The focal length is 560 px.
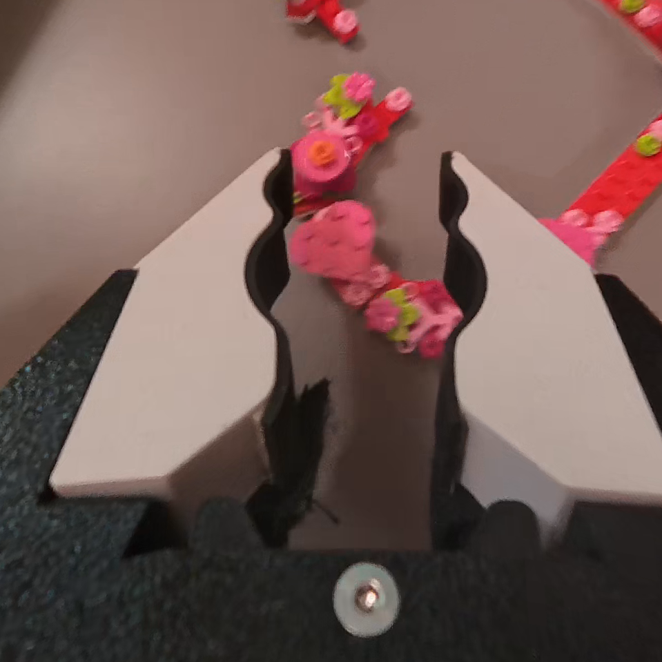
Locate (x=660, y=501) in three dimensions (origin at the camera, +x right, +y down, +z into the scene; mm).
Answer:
(37, 18, 65)

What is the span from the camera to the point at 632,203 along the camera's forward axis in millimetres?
182

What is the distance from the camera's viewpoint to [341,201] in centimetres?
16.9

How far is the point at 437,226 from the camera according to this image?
18.7 cm

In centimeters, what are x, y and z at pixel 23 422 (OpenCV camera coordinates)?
(-3.8, 1.0, 7.5)

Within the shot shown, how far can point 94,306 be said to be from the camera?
3.52 inches

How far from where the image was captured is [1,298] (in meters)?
0.18

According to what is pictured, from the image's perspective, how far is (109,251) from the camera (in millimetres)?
186

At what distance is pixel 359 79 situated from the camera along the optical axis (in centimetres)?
16.9

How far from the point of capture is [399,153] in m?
0.19

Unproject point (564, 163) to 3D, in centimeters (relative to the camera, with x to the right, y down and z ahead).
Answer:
(8.4, -6.2, 18.8)

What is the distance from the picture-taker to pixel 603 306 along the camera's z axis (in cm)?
8.6
